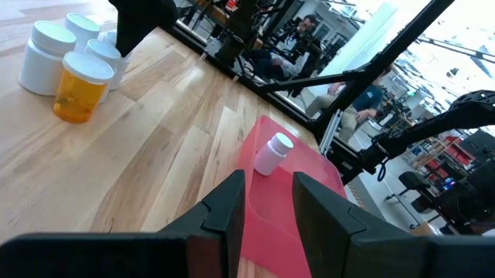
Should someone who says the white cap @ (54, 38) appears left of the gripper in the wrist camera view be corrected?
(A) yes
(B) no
B
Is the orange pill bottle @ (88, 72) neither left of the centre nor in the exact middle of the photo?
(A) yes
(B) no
B
